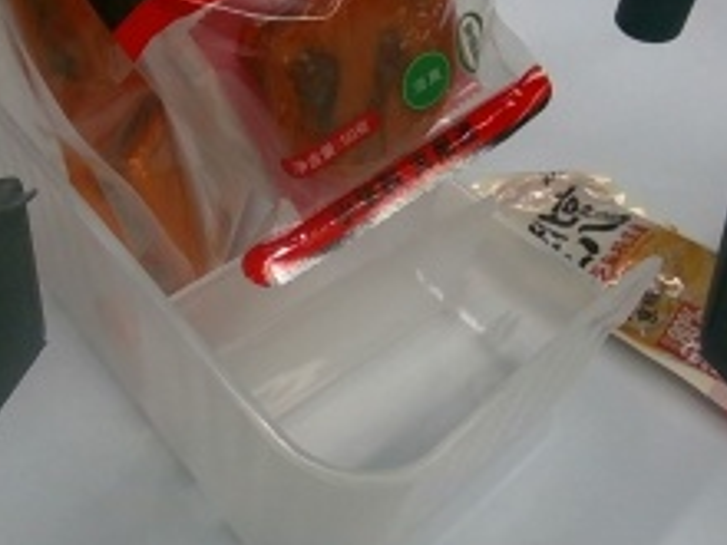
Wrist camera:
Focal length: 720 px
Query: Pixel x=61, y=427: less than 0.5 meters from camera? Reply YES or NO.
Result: YES
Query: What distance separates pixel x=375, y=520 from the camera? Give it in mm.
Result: 164 millimeters
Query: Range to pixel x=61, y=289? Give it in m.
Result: 0.255 meters
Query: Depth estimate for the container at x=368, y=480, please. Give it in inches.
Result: 5.6 inches
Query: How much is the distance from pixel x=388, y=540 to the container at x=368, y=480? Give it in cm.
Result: 5.5 centimeters
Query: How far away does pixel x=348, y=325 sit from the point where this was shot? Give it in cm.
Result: 24.4 centimeters
